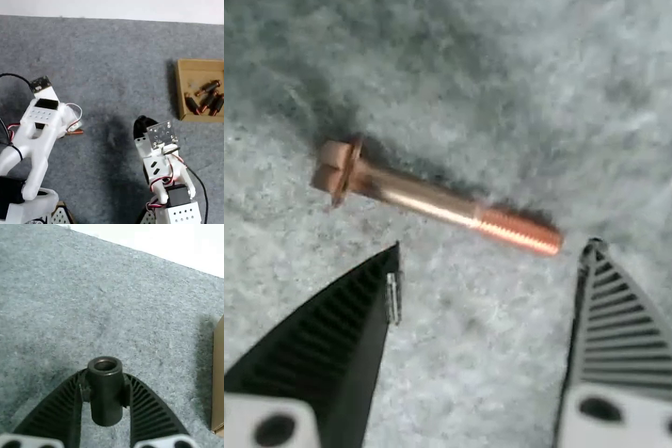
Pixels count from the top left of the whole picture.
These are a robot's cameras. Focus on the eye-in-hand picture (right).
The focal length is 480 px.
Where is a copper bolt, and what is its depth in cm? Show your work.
Pixel: (432, 201)
Edge pixels: (317, 165), (528, 214)
Apparent span = √((528 - 317)² + (214 - 165)²) = 217 px
True span ≈ 6.4 cm
Depth = focal length · true span / apparent span = 480 · 6.4 / 217 = 14.2 cm
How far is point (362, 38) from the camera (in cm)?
12.5
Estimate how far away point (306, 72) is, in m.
0.127
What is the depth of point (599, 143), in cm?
13.7
